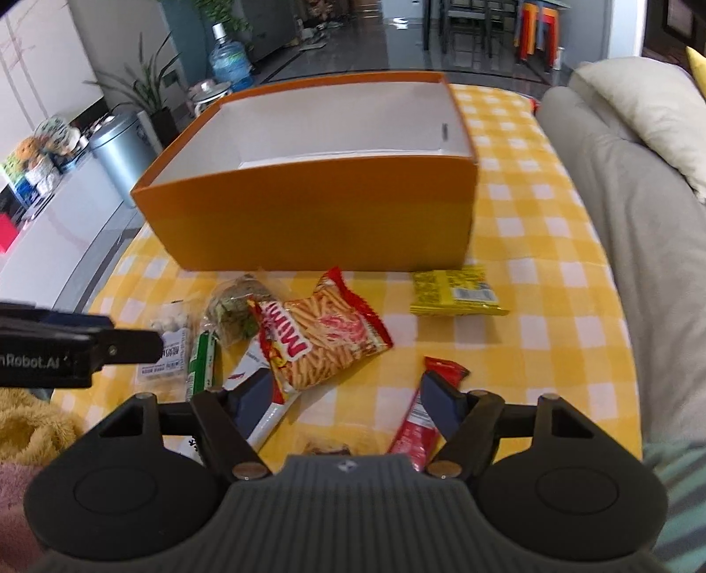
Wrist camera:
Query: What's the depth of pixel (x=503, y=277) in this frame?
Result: 271mm
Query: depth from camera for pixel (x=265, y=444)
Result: 218mm
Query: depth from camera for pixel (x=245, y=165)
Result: 438mm
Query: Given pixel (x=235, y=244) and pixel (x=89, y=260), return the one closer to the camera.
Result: pixel (x=235, y=244)
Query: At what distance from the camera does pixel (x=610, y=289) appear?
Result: 244mm
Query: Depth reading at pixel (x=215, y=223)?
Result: 265mm
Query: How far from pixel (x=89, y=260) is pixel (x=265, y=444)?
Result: 1362mm
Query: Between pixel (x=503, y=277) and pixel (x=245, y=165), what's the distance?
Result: 376mm
